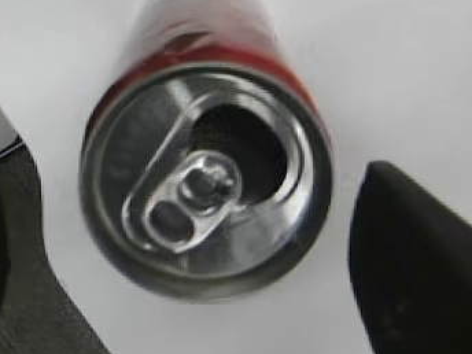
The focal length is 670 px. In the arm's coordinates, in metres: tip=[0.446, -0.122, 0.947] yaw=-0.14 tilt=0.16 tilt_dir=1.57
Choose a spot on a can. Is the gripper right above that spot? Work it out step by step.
Can: pixel (206, 161)
Where the gripper would land: (183, 176)
Offset right in the image ≈ 0.006 m
Offset up in the image ≈ 0.004 m
Image right, in the arm's axes = (cos(yaw), sin(yaw)) = (cos(-0.14), sin(-0.14)) = (0.990, -0.140)
Image up, in the arm's axes = (-sin(yaw), cos(yaw)) = (0.140, 0.990)
Move = offset right · image right + offset up · image up = 0.006 · (0.990, -0.140) + 0.004 · (0.140, 0.990) = (0.006, 0.003) m
Goal = tip + move = (0.446, -0.122) + (0.006, 0.003) = (0.452, -0.119) m
Length of the move = √(0.006² + 0.003²) = 0.007 m
Lined up (within 0.02 m)? 0.007 < 0.02, so yes
